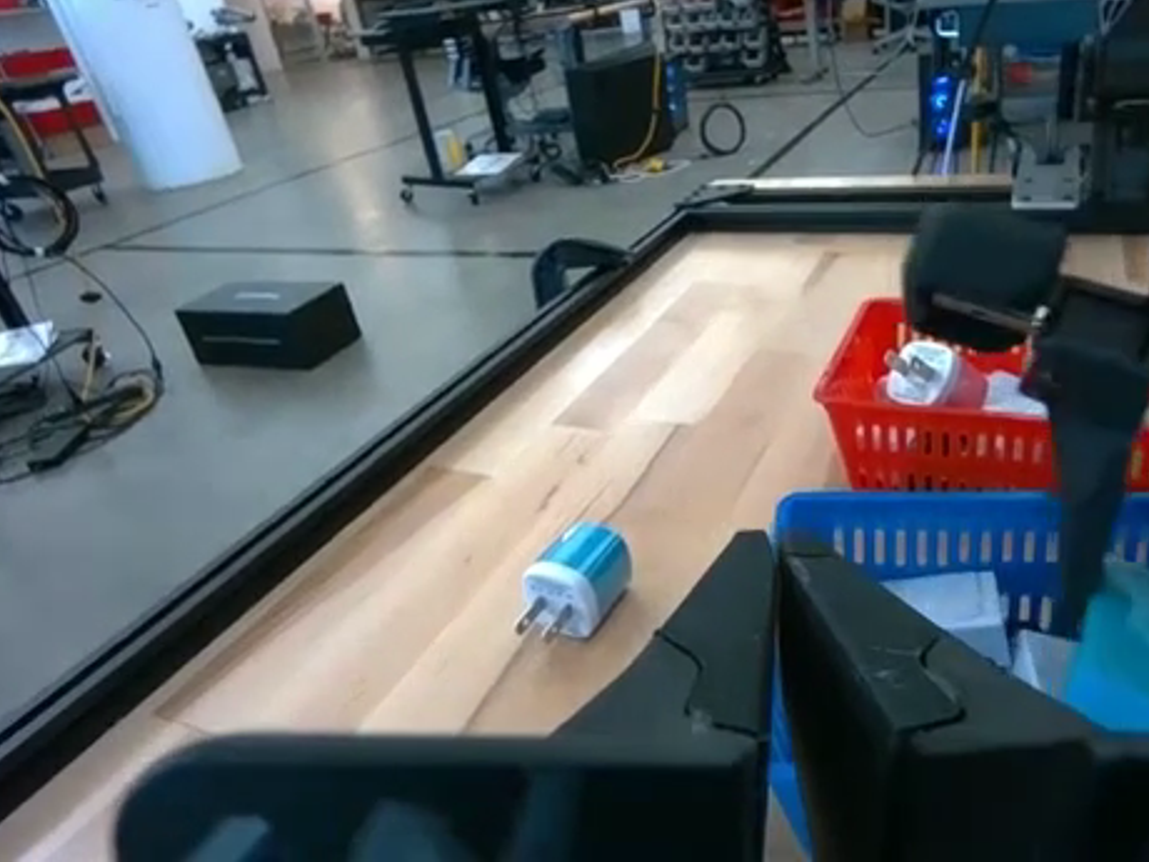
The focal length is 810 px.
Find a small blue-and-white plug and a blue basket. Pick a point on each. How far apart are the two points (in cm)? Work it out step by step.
Small blue-and-white plug: pixel (573, 585), depth ≈ 30.3 cm
Blue basket: pixel (910, 535), depth ≈ 27.4 cm
Offset in the image plane ≈ 12.1 cm
Depth offset = 30.3 - 27.4 = 2.9 cm
Total distance = √(offset in the image plane² + depth offset²) = √(12.1² + 2.9²) = 12.4 cm
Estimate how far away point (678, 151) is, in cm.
442.0
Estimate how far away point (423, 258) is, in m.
3.537
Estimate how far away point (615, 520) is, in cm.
37.8
